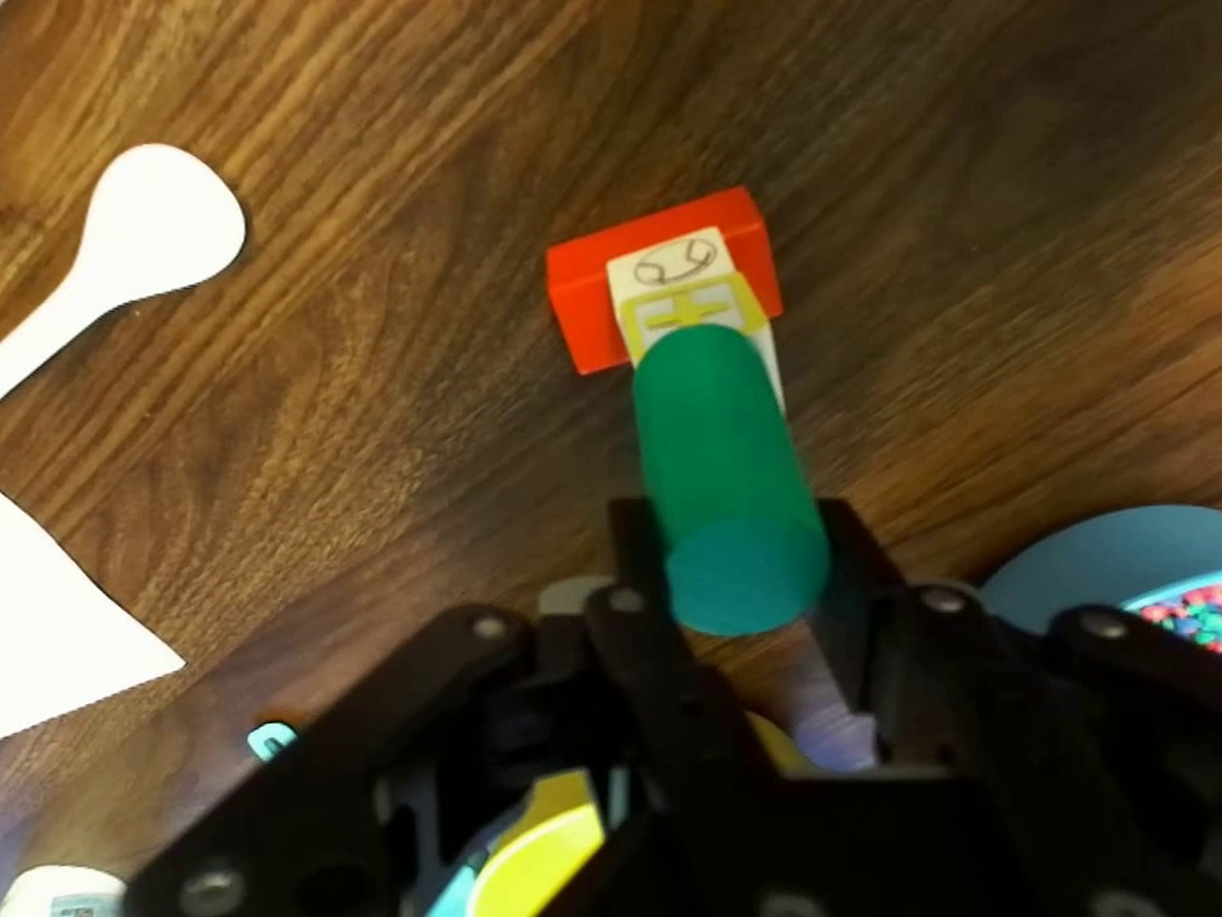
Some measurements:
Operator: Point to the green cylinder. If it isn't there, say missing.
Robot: (722, 441)
